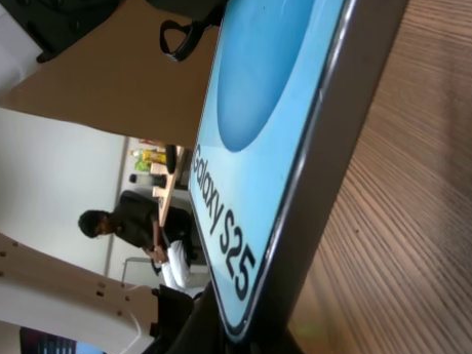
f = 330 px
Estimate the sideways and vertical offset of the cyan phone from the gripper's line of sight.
The offset is 1.0 centimetres right and 6.9 centimetres up.
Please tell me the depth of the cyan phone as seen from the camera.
Estimated at 4.9 centimetres.
